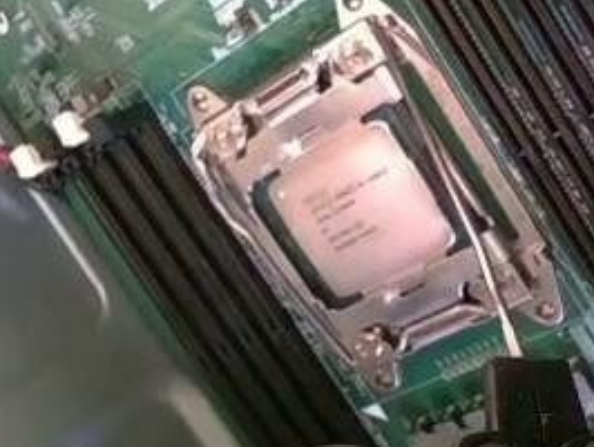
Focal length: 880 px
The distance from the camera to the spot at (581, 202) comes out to 212 mm.
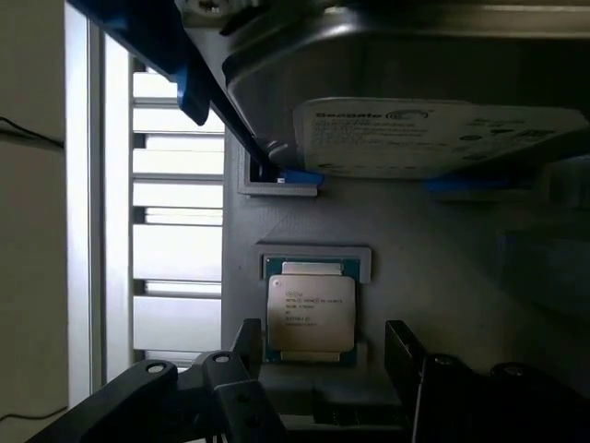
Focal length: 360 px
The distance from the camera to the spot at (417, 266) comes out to 183 mm.
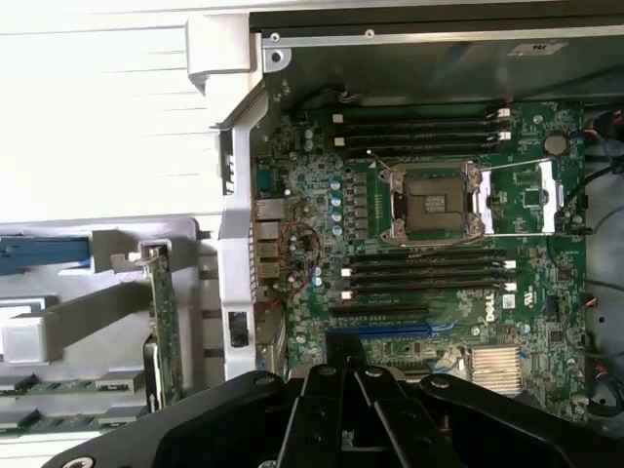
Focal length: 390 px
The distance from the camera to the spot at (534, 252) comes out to 363 mm.
